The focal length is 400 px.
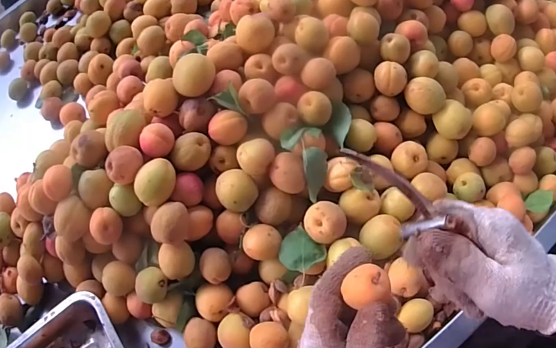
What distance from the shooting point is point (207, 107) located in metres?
0.413

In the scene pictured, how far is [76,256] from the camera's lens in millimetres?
411

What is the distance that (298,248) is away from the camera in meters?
0.388

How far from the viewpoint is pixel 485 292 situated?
20.1 centimetres

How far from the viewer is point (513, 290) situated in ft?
0.641

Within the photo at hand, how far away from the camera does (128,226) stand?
418mm

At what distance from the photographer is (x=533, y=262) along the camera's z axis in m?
0.200

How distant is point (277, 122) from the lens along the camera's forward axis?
40.5cm

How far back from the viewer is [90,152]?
40.3cm
